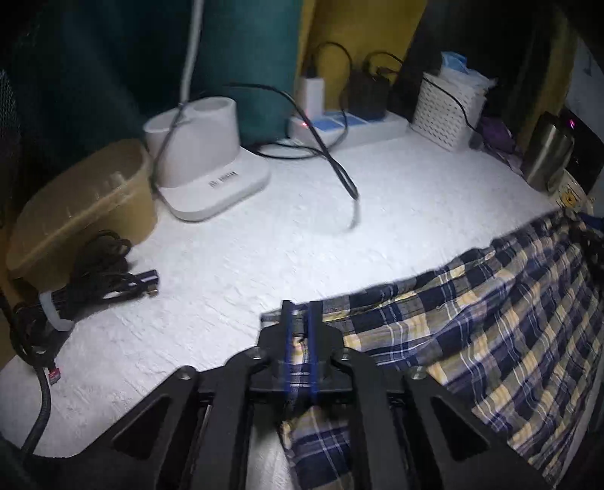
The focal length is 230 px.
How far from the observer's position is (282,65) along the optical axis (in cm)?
16.1

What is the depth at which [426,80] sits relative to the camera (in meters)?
0.244

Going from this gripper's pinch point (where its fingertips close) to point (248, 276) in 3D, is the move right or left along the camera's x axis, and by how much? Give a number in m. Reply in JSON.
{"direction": "left", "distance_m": 0.031}

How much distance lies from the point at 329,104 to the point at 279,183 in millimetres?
147

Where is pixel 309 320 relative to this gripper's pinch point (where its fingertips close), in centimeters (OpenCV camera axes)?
(0.5, -0.1, -2.7)

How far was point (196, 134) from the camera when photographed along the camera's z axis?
6.22 inches

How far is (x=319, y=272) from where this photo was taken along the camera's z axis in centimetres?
14.8

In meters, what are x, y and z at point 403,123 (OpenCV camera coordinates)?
(0.156, -0.186, 0.286)

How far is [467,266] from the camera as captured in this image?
0.438 ft

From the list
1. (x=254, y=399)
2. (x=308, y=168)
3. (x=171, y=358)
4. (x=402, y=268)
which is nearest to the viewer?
(x=254, y=399)

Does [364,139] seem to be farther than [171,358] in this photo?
Yes

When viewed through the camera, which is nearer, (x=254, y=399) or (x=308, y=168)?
(x=254, y=399)

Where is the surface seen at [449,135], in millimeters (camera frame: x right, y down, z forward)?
(231, -173, 271)

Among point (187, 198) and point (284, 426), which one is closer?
point (284, 426)

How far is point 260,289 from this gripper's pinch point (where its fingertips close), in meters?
0.026

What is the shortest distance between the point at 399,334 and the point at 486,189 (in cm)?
27.1

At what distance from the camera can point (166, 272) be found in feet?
0.451

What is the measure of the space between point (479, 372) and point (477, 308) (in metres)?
0.042

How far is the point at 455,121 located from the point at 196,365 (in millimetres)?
408

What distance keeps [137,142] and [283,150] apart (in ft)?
0.508

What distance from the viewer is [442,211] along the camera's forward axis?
0.196m

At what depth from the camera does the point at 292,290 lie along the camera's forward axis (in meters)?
0.138

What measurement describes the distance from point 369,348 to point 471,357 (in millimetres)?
70

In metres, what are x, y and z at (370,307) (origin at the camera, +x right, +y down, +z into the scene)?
(0.039, 0.033, 0.120)

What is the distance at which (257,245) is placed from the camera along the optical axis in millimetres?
158

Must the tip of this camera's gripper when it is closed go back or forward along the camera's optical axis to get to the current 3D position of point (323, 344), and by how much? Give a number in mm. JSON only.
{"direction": "back", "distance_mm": 43}

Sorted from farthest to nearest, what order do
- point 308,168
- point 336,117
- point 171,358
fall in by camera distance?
point 336,117, point 308,168, point 171,358
